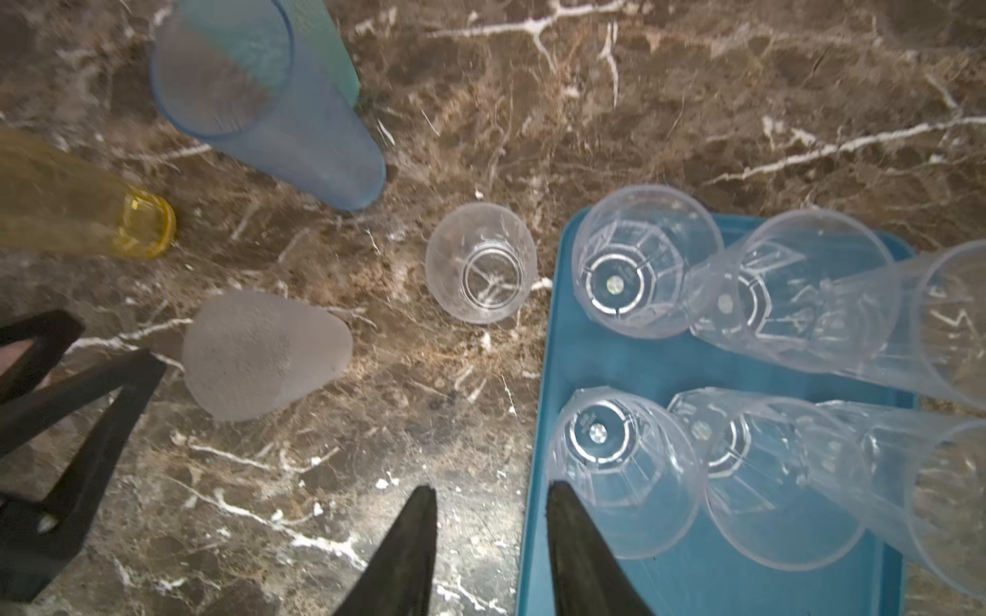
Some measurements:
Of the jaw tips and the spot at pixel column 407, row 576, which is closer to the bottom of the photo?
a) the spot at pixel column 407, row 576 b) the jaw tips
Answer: a)
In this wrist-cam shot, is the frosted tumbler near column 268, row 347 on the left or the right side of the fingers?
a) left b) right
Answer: a)
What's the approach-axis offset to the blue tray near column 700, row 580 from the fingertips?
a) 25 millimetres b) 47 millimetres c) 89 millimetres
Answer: c)
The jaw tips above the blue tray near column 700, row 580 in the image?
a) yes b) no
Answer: a)
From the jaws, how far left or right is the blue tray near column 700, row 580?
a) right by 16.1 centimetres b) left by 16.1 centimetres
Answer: a)
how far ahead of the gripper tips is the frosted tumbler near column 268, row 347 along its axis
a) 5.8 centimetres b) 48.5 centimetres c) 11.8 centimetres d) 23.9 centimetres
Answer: c)
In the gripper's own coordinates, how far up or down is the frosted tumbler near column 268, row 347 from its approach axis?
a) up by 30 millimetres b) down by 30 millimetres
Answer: b)
